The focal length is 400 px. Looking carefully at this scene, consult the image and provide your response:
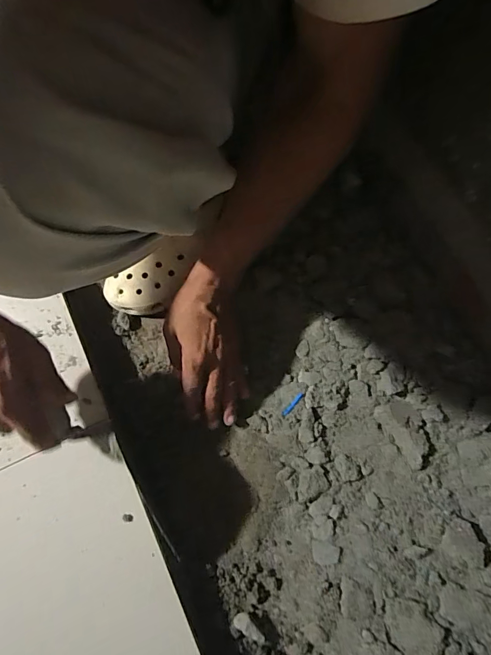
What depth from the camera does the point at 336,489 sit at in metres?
0.468

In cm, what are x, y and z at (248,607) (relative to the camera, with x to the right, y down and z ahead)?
(0.4, 31.4, 44.4)

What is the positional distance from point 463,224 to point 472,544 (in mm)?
350

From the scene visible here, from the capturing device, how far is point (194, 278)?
424 millimetres

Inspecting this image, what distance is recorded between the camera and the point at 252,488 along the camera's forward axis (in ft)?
1.582

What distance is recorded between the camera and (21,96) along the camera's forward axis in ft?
0.411

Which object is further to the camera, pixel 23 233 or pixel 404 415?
pixel 404 415

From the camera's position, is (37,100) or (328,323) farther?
(328,323)

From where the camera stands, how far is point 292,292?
53.5 centimetres

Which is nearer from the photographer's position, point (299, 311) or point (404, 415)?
point (404, 415)

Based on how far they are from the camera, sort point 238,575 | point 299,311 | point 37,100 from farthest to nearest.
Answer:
point 299,311, point 238,575, point 37,100

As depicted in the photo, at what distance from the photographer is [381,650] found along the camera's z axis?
42.8 cm

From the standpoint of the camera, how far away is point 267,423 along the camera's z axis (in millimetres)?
497

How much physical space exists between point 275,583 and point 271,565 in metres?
0.019

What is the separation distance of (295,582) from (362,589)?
0.074 meters

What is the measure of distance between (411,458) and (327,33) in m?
0.431

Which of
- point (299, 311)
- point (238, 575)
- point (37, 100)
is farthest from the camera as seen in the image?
point (299, 311)

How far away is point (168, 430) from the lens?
499 mm

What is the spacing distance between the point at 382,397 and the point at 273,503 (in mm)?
184

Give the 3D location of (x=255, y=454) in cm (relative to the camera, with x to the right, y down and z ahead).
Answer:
(1.3, 15.7, 49.1)

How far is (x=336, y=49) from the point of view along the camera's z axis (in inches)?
9.81

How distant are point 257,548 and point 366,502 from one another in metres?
0.139

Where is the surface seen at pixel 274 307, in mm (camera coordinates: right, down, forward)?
(39, -26, 531)
